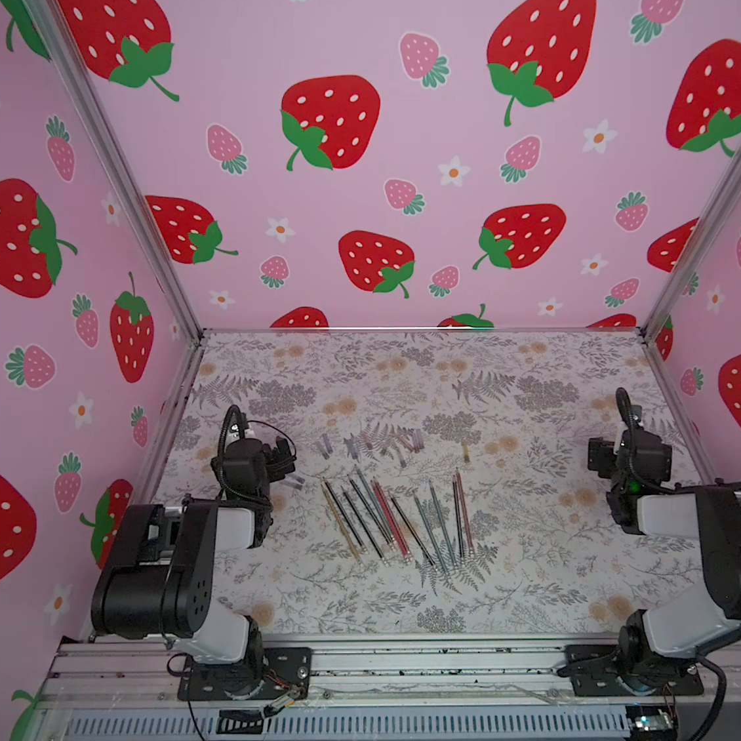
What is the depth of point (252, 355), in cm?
119.4
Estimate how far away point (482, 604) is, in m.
0.823
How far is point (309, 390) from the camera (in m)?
1.122
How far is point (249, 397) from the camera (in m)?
1.111
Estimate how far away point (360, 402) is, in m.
1.101
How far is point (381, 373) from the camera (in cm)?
115.6
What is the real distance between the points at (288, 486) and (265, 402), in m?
0.226
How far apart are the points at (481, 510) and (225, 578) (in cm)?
48.9
